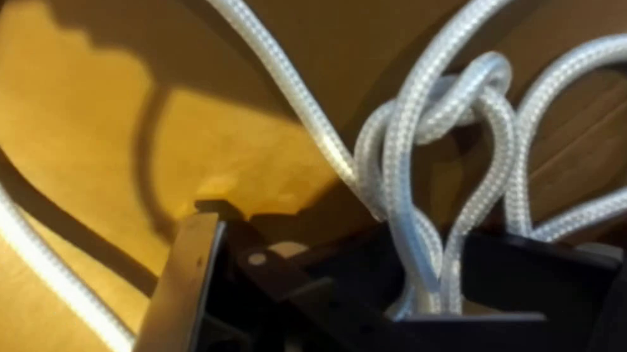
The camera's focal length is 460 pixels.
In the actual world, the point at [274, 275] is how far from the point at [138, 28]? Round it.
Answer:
3 inches
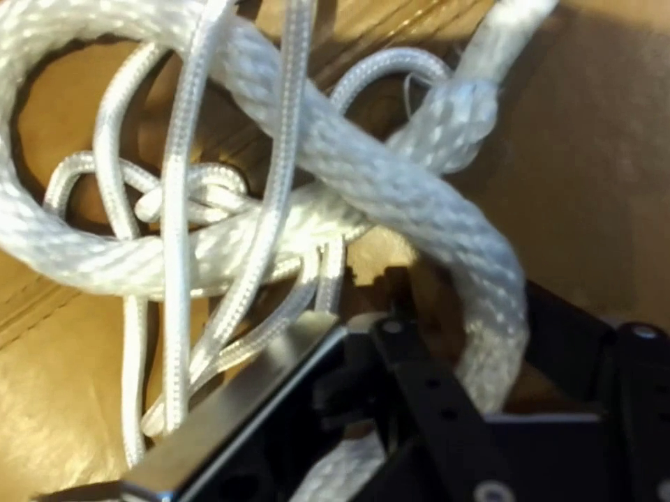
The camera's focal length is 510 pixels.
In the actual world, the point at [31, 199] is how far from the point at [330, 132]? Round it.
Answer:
4 inches
